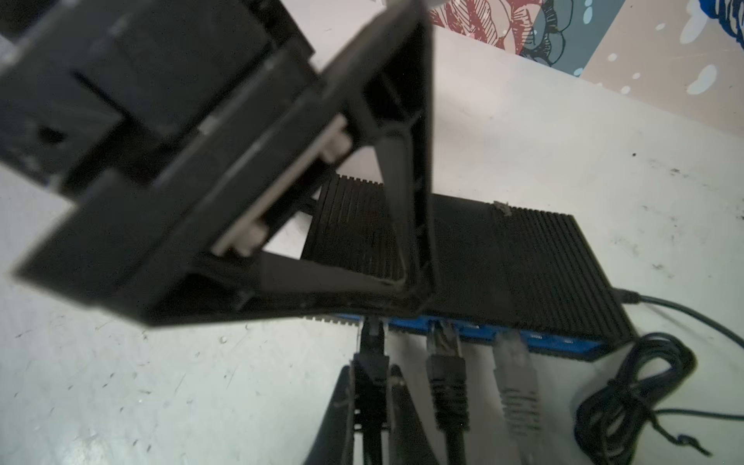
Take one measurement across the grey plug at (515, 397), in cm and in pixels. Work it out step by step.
Physical span: about 1.4 cm
Edges: (501, 401), (538, 393)
Apparent span = sqrt((538 - 501)^2 + (401 - 393)^2) = 38 px
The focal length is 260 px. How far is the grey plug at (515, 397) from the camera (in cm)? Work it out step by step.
Distance from the camera = focal length * physical span / apparent span = 260 * 1.4 / 38 = 9.6 cm
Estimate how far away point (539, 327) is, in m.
0.10
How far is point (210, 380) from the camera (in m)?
0.12
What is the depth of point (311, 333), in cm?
13.2
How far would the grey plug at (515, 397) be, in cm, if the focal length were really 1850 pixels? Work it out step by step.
Distance from the camera = focal length * physical span / apparent span = 1850 * 1.4 / 38 = 68.2 cm
